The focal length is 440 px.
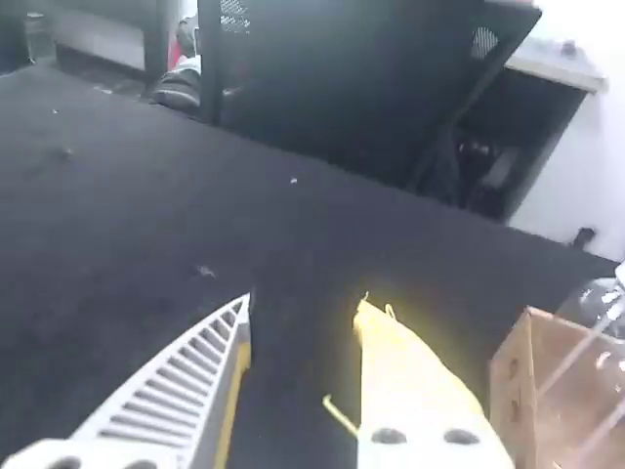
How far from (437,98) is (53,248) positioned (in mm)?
593

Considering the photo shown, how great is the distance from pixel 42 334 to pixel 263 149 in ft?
0.916

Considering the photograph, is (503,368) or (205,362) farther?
(503,368)

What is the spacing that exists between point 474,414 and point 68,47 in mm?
2428

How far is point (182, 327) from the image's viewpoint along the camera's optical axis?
0.839 ft

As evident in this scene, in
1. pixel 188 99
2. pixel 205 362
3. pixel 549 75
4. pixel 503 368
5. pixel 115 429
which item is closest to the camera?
pixel 115 429

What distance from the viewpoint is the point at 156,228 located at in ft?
1.056

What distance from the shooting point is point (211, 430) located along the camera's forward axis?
0.288 feet

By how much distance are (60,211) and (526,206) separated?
1508mm

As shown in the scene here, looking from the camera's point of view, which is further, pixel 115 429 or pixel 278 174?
pixel 278 174

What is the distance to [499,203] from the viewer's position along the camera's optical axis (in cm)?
148.2

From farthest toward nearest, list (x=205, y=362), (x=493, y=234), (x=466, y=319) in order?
(x=493, y=234)
(x=466, y=319)
(x=205, y=362)

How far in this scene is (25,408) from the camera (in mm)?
201

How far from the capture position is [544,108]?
131.9 centimetres

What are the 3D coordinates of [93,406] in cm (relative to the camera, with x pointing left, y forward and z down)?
(9.7, 20.9, 8.4)

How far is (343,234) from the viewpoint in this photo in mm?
366

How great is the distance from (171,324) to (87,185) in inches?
6.12

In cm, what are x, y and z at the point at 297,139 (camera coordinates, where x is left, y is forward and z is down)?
(0.6, 82.2, -16.5)

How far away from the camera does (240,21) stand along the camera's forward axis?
69.5 cm

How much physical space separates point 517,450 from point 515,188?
54.78 inches

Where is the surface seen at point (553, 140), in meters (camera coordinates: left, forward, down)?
(-0.768, 1.354, -0.267)

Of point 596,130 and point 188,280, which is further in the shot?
point 596,130

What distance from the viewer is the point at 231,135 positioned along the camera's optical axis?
467 mm
